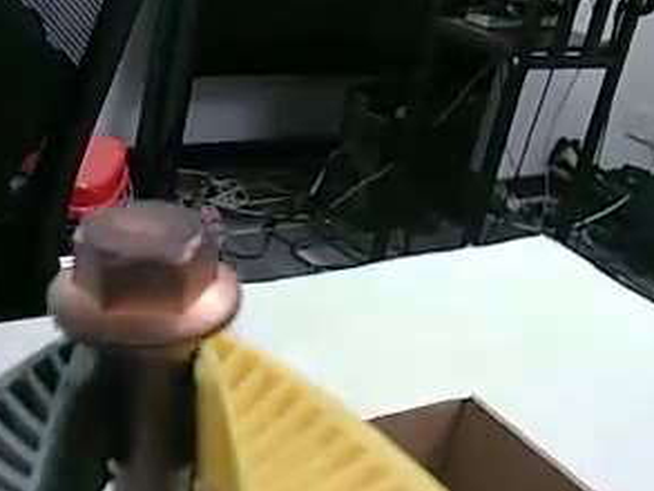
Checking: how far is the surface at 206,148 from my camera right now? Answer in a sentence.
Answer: In camera coordinates, the surface at 206,148 has a depth of 2.801 metres.
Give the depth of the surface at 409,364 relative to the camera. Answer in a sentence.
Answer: The estimated depth of the surface at 409,364 from the camera is 0.672 metres.
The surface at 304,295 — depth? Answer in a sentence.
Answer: The distance between the lens and the surface at 304,295 is 0.728 metres.
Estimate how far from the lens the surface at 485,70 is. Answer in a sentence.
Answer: In camera coordinates, the surface at 485,70 has a depth of 2.578 metres.
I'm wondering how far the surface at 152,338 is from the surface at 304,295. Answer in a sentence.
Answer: Between the surface at 304,295 and the surface at 152,338, the distance is 0.619 metres.
